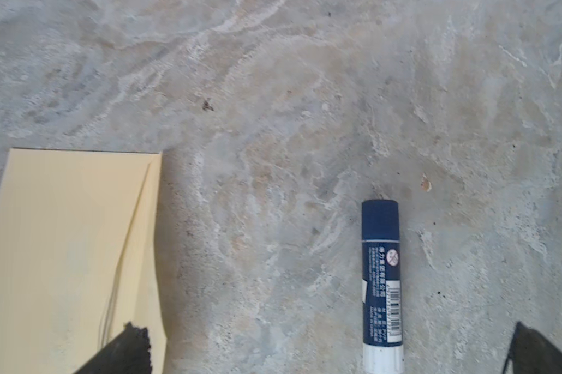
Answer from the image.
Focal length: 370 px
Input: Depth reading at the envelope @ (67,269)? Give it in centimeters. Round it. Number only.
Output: 25
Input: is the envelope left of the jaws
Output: yes
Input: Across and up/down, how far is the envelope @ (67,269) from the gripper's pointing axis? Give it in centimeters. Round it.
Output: left 18 and down 10
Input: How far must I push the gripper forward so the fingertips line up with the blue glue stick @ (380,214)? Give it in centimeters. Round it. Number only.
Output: 13
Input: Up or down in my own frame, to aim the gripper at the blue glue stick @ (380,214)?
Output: down
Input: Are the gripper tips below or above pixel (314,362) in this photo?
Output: above
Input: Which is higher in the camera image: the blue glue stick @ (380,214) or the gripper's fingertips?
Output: the blue glue stick @ (380,214)
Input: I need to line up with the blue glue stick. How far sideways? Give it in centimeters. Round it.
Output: right 4
